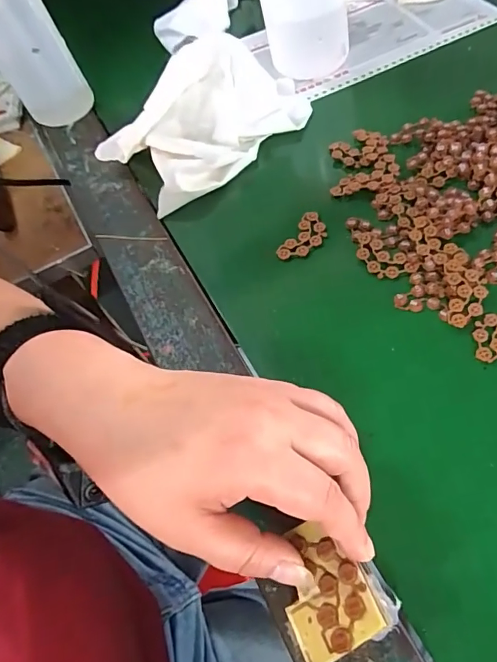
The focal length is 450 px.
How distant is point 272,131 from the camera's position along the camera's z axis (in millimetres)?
405

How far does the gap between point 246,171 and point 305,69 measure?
0.15 metres

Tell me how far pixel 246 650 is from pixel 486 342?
31.2 cm

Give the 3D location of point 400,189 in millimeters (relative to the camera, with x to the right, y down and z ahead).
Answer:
(119, -107, 330)

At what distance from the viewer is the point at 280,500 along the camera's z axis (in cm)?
17.6

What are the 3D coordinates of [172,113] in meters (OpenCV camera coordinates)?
(-0.058, -0.185, 0.405)

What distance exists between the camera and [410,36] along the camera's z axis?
0.45 meters

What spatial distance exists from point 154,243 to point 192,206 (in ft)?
0.16

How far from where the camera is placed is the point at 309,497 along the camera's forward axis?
0.18 m

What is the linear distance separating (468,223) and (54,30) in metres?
0.39

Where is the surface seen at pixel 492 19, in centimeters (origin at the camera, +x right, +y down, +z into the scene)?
(25.3, -31.9, 43.2)

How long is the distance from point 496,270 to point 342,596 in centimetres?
21.5

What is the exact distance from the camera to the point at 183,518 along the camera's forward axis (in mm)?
182

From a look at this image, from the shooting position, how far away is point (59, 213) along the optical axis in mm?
555

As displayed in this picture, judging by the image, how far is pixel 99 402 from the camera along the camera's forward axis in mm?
196

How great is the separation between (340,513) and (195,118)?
0.36m

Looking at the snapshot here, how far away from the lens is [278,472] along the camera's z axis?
174 mm

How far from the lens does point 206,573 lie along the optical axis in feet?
1.52
